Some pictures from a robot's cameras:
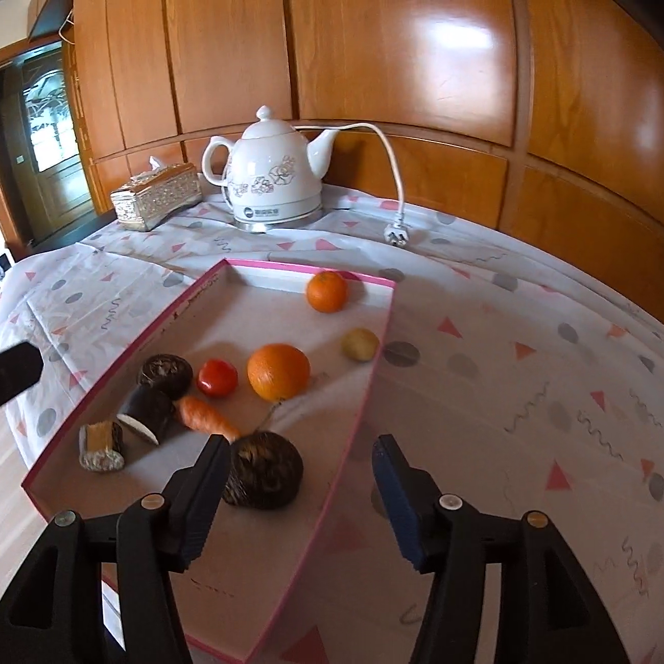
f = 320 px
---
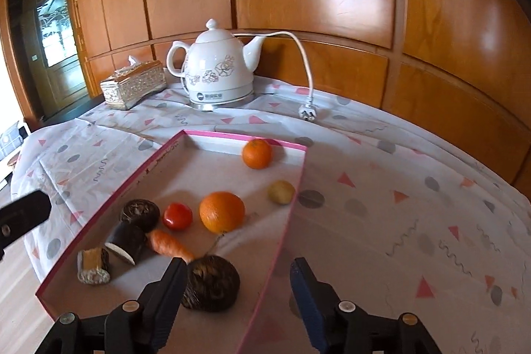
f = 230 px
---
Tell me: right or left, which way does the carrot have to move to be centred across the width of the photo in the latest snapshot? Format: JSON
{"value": "right"}
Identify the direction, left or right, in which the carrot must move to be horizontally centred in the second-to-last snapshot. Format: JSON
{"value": "right"}
